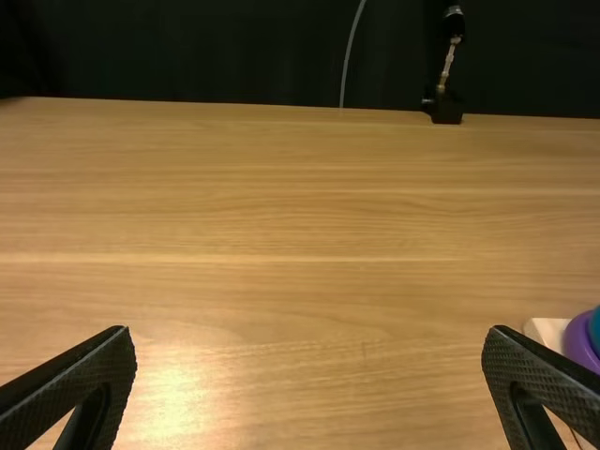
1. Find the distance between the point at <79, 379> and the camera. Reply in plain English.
Depth: 6.4 centimeters.
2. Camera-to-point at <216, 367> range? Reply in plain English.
The depth is 23.3 centimeters.
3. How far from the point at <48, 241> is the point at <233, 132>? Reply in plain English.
Best guess: 26.7 centimeters.
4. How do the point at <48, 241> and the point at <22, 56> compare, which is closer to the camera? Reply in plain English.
That's the point at <48, 241>.
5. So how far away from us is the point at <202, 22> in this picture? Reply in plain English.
It's 55.2 centimeters away.
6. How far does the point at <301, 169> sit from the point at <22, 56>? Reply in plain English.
approx 49.1 centimeters
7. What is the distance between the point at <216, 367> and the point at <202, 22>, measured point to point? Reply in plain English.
About 51.8 centimeters apart.
